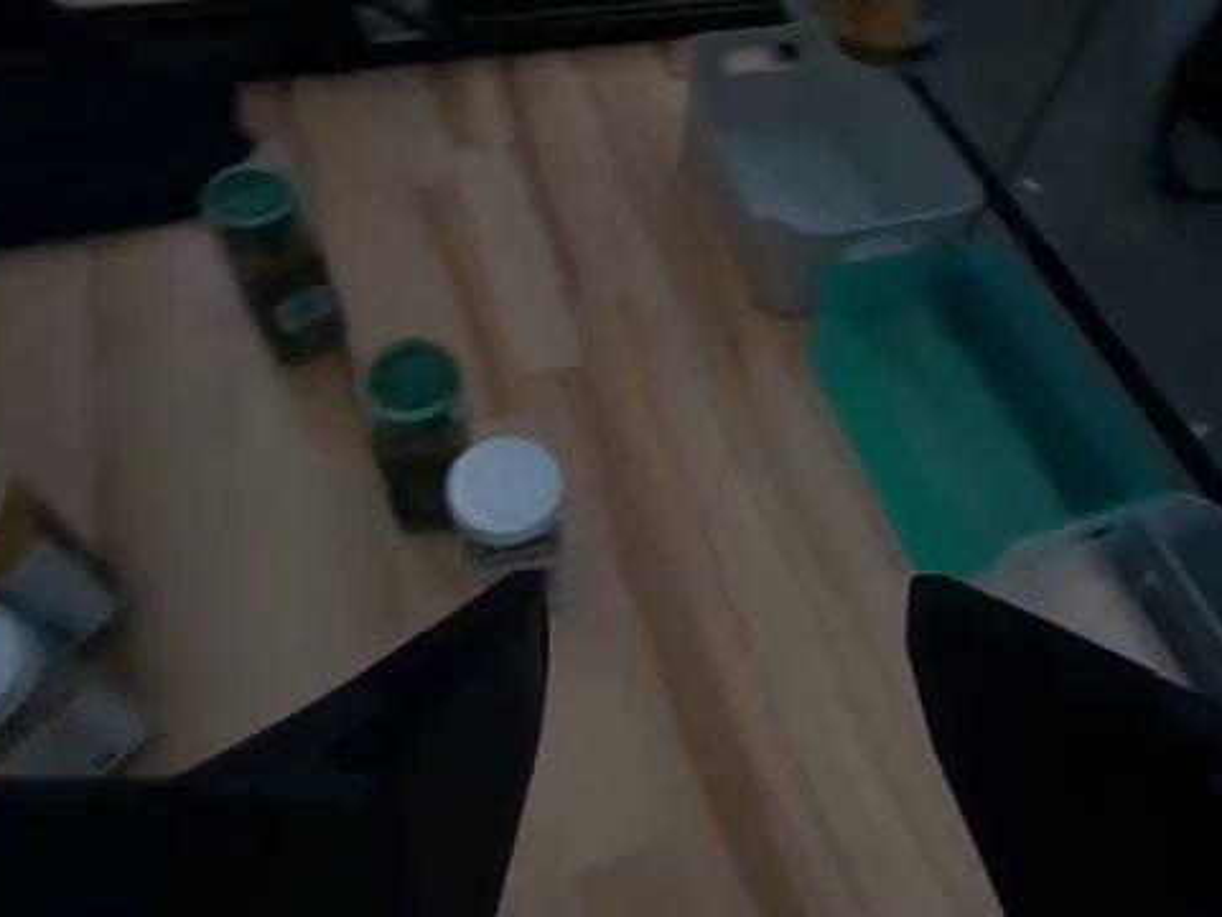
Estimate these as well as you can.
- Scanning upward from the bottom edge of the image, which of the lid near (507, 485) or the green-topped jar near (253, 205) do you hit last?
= the green-topped jar
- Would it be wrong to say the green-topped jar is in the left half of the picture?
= no
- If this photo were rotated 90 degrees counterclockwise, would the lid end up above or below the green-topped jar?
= above
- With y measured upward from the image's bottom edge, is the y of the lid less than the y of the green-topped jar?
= yes
